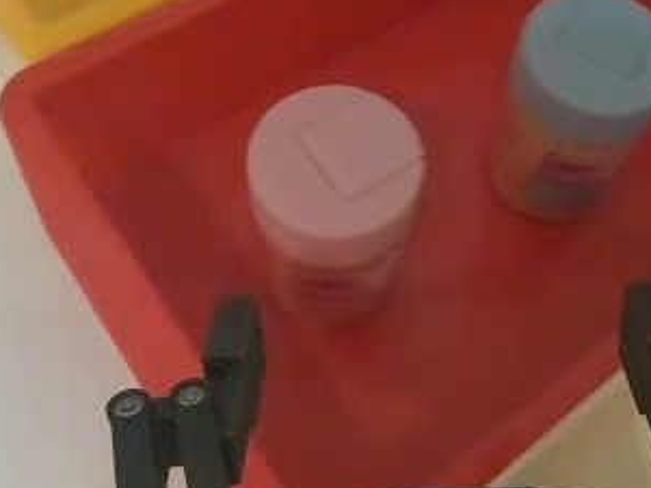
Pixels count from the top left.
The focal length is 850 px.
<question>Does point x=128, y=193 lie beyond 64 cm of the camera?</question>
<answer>No</answer>
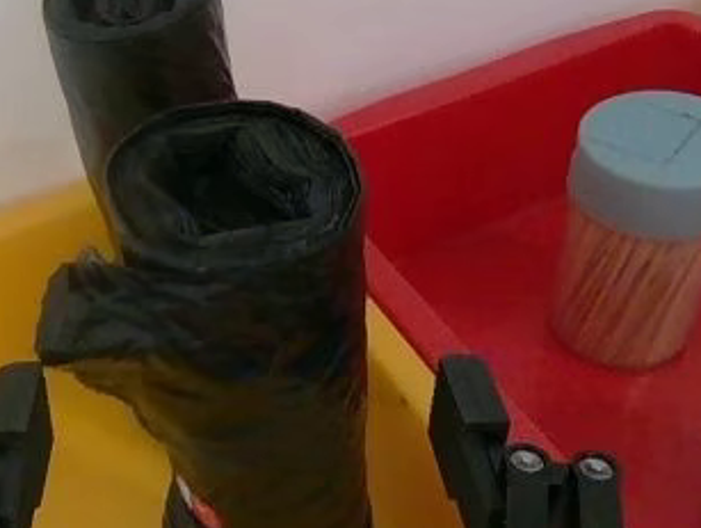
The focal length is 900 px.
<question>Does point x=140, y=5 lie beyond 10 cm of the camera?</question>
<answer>Yes</answer>
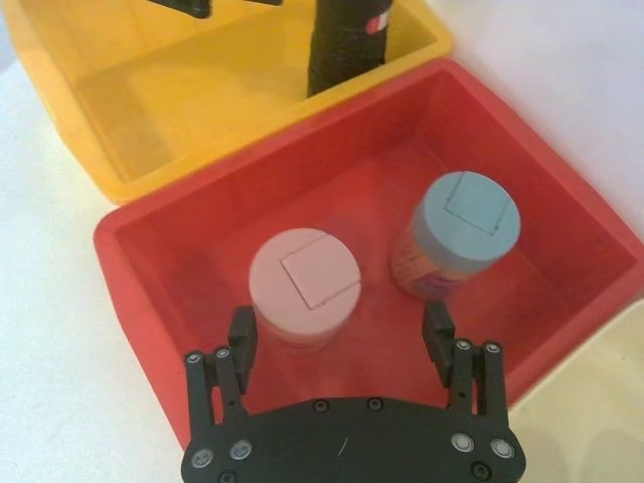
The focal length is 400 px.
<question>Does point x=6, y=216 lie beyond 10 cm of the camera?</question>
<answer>Yes</answer>
